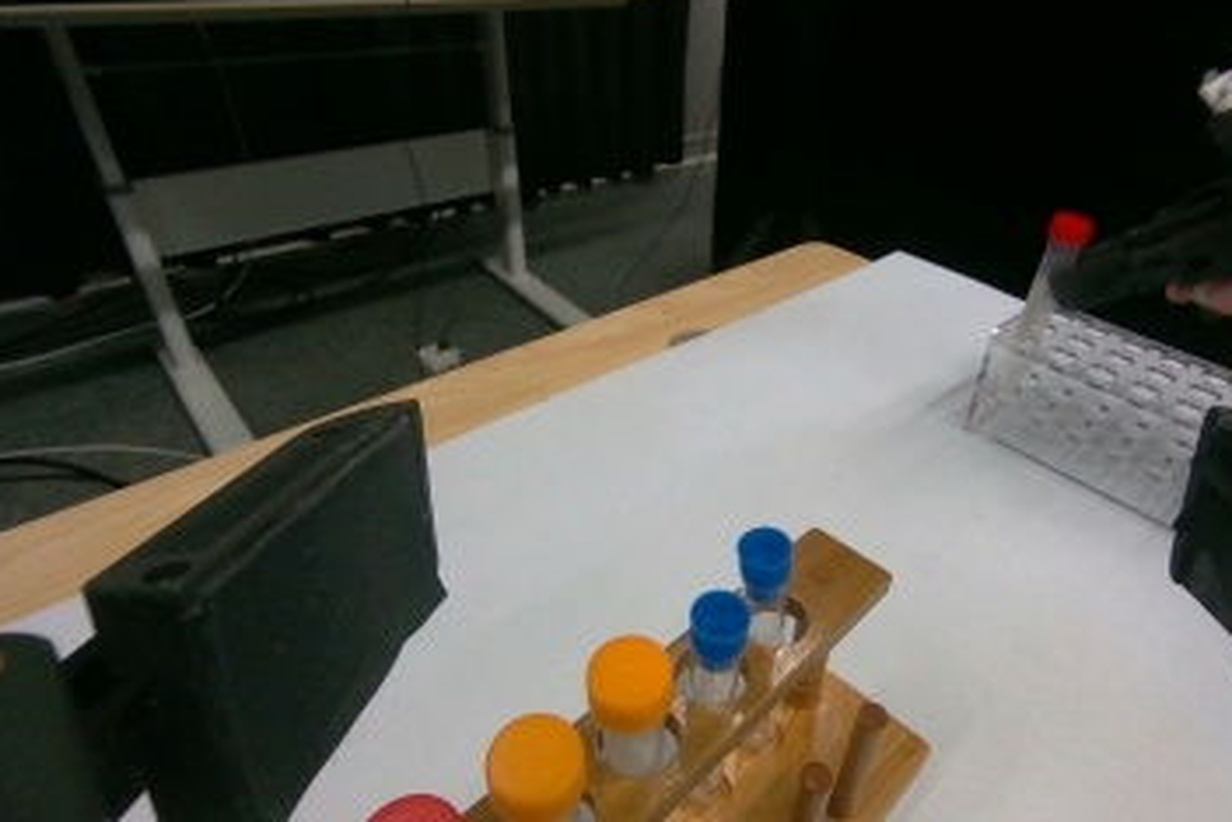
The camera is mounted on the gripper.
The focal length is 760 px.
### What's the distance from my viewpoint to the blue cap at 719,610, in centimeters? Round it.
20

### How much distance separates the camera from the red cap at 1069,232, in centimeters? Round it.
41

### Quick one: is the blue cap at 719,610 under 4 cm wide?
Yes

